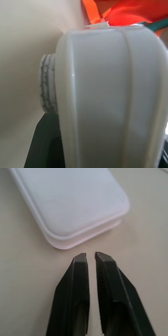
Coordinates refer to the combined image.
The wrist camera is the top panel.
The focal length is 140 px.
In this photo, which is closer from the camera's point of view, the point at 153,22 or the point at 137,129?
the point at 137,129

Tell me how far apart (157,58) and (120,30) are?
1.9 centimetres

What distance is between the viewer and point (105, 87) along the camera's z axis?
0.052m

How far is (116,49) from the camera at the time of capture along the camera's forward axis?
54 mm

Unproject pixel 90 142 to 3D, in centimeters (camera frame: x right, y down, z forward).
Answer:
(0.3, 2.3, 5.5)

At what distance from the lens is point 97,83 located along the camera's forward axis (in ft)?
0.171

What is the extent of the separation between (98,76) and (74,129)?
0.073 ft

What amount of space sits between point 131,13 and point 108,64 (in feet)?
1.217

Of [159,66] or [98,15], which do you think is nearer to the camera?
[159,66]

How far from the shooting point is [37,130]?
6.6 cm

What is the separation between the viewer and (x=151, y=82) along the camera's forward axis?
0.053 meters

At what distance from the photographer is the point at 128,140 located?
5.6cm

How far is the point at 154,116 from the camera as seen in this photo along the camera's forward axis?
0.055 m

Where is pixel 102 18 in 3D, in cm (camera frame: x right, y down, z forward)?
(4.8, -17.5, 37.0)

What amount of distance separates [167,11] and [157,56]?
0.370m

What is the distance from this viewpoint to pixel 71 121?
0.052 metres
